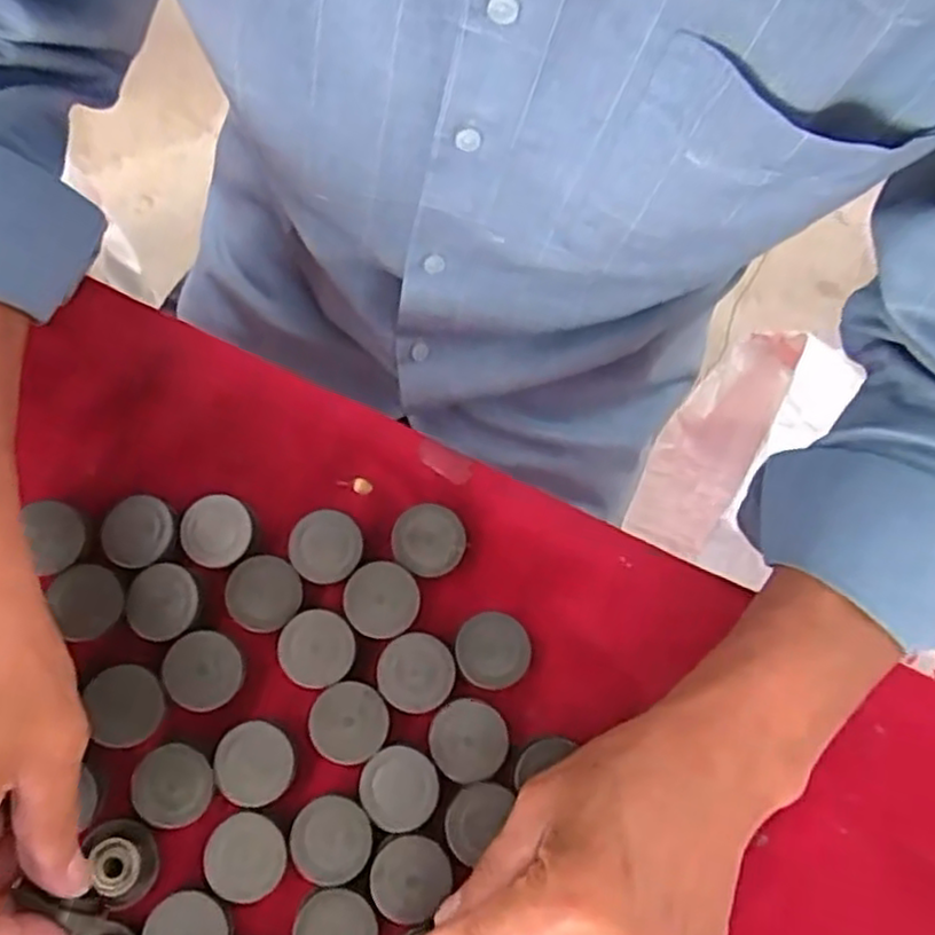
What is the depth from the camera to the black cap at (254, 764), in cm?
32.4
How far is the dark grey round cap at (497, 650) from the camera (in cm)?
34.4
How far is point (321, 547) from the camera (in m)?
0.345
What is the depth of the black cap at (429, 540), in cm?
35.6
